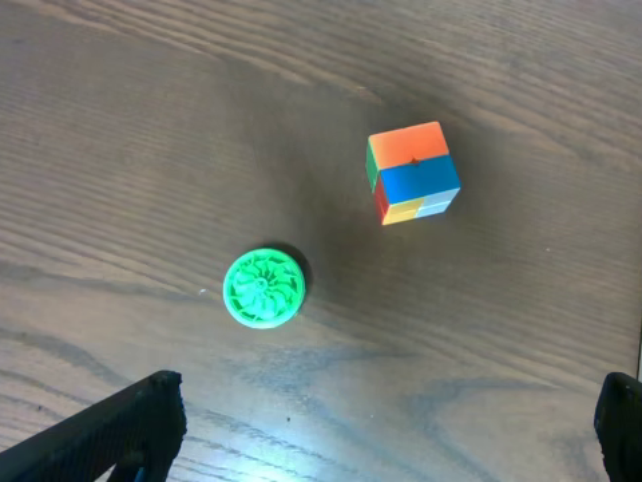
> Which is safer from a crop that removes the top part of the photo, the multicoloured cube at <415, 185> or the green round toy?
the green round toy
> Someone meant to say 'the left one' of the green round toy and the multicoloured cube at <415, 185>, as the camera sees them, but said 'the right one' by mistake. Which did they intend, the multicoloured cube at <415, 185> or the green round toy?
the green round toy
> Sorting the green round toy and the multicoloured cube at <415, 185> by pixel x in ascending order, which comes first, the multicoloured cube at <415, 185> or the green round toy?
the green round toy
